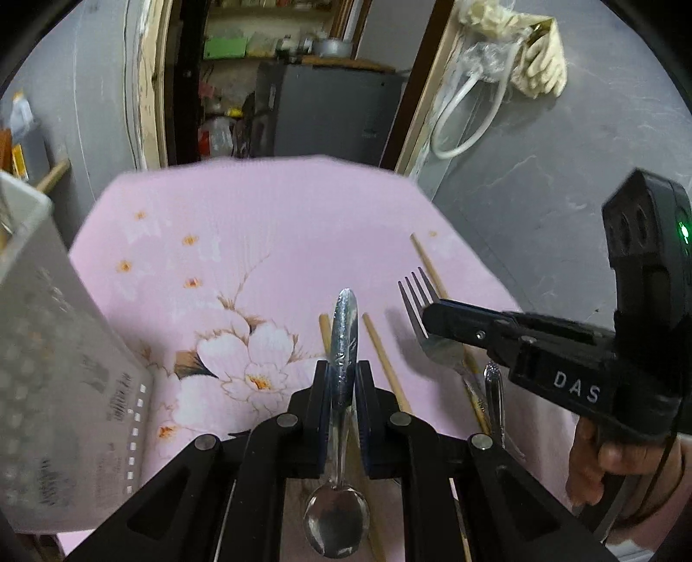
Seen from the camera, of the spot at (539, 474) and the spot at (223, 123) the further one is the spot at (223, 123).
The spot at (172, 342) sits 15.7 centimetres from the camera.
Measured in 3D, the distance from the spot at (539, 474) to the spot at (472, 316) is 17.5 centimetres.
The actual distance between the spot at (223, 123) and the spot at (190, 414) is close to 157.0 centimetres.
